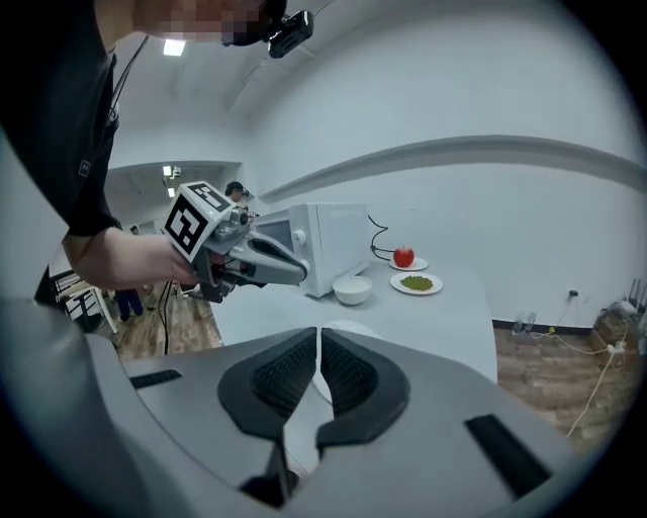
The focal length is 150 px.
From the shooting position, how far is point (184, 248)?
0.477ft

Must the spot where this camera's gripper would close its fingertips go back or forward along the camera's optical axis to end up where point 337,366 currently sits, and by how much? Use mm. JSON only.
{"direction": "back", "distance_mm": 27}

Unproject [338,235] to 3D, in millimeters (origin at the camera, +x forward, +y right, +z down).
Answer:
(421, 47, -57)

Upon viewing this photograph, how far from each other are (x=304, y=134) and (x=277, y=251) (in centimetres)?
188.9

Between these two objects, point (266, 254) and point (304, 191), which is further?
point (304, 191)

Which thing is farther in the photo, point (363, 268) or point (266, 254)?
point (363, 268)

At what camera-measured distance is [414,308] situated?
1.010ft

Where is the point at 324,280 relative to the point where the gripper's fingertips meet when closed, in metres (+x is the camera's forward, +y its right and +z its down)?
(0.290, 0.014, 0.013)

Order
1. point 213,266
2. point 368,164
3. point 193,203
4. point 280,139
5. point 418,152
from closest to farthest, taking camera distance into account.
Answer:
point 193,203
point 213,266
point 418,152
point 368,164
point 280,139

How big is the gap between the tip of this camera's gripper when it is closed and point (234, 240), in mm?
150

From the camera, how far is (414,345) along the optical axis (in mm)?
211

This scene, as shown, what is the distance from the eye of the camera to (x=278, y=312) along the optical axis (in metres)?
0.370

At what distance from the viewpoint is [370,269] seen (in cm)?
58.7

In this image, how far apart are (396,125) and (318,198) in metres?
1.113

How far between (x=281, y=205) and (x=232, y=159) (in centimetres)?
131.3

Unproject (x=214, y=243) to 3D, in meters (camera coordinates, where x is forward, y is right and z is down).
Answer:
(0.158, -0.125, -0.014)

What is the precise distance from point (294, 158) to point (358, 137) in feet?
2.877

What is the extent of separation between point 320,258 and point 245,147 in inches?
120.60

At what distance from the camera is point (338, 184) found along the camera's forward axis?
155.2 centimetres

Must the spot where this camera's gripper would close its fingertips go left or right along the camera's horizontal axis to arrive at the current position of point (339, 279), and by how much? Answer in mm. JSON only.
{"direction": "right", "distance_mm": 56}

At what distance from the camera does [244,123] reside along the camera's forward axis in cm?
210.7

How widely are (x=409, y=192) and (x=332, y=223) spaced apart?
1.103 m

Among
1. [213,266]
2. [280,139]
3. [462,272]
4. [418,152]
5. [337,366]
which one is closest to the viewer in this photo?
[337,366]

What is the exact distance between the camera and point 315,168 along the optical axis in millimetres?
1535

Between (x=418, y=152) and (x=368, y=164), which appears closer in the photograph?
(x=418, y=152)

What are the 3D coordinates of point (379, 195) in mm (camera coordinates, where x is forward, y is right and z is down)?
(1299, 534, -549)

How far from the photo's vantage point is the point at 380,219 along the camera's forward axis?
1.349m
